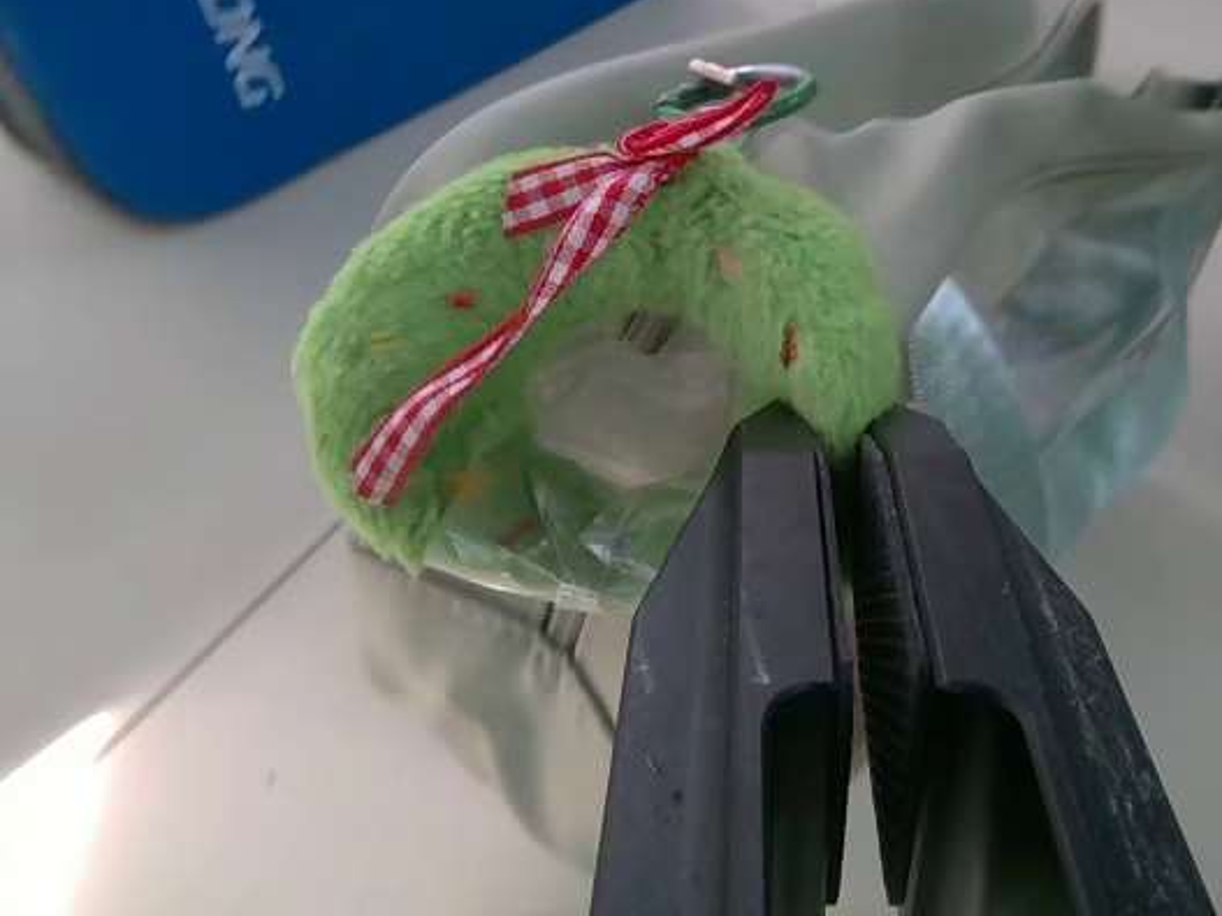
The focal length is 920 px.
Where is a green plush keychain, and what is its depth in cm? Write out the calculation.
Pixel: (543, 244)
Opposite edges: (307, 418), (863, 246)
Apparent size = sqrt((863 - 307)**2 + (418 - 246)**2) = 582 px
Physical size ~ 6.3 cm
Depth = focal length * physical size / apparent size = 920 * 6.3 / 582 = 10.0 cm
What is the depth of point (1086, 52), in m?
0.23
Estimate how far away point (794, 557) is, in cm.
6.8
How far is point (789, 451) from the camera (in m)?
0.08
